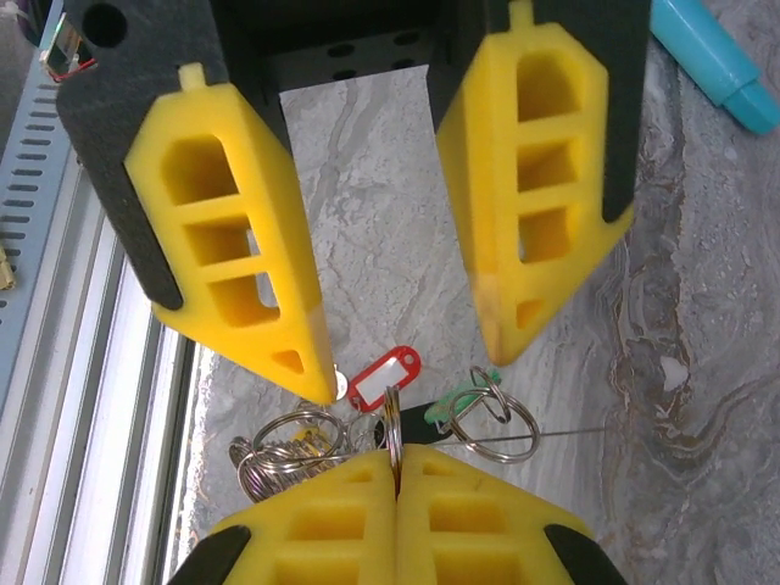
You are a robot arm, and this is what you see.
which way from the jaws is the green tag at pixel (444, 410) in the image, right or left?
Right.
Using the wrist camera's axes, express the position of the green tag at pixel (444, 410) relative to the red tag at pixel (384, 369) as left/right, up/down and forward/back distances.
35 mm right, 23 mm down, 1 mm back.
